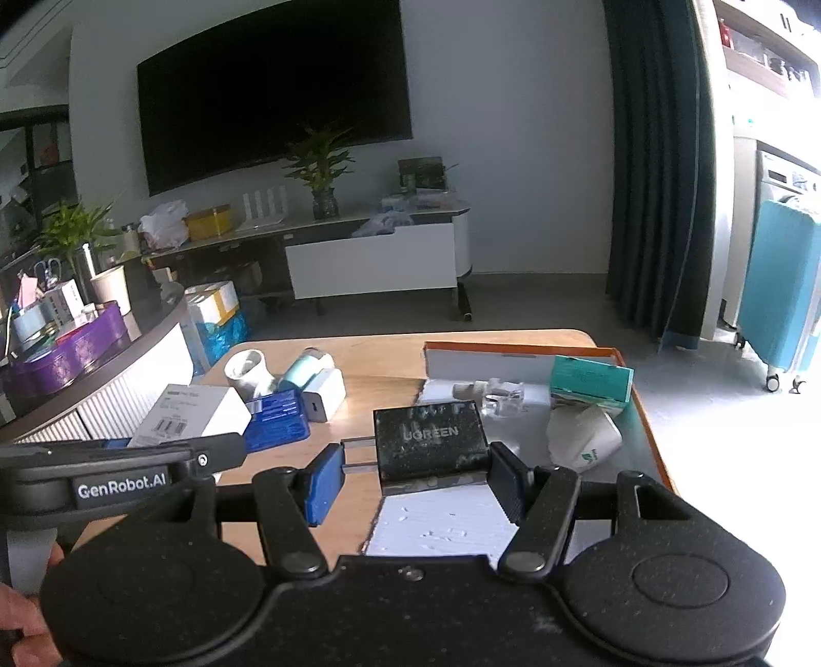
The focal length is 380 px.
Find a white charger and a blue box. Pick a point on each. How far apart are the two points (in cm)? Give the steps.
White charger: pixel (323, 394), depth ≈ 39.1 cm
Blue box: pixel (277, 422), depth ≈ 36.2 cm
Difference in the image plane ≈ 4.9 cm
Depth difference = 39.1 - 36.2 = 2.9 cm
Total distance = √(difference in the image plane² + depth difference²) = √(4.9² + 2.9²) = 5.7 cm
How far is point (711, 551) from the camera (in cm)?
4.7
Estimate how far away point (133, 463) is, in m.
0.10
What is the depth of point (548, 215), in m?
1.53
